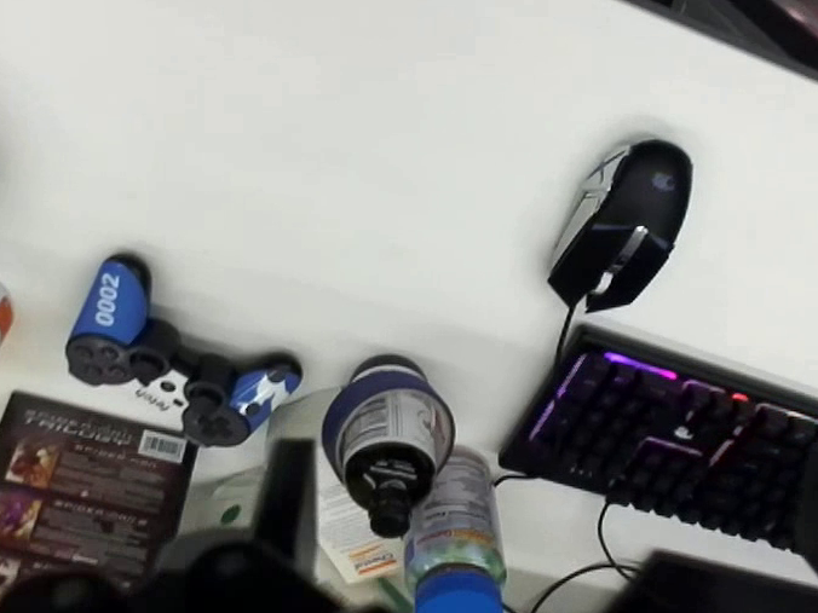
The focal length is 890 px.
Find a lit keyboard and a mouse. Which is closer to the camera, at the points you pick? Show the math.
Lit keyboard: at (689, 434), depth ≈ 65.2 cm
Mouse: at (654, 201), depth ≈ 51.3 cm
Compare the depths: 51.3 < 65.2
Closer: mouse
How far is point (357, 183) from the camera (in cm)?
53.6
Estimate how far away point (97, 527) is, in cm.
60.0
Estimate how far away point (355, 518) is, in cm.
63.6
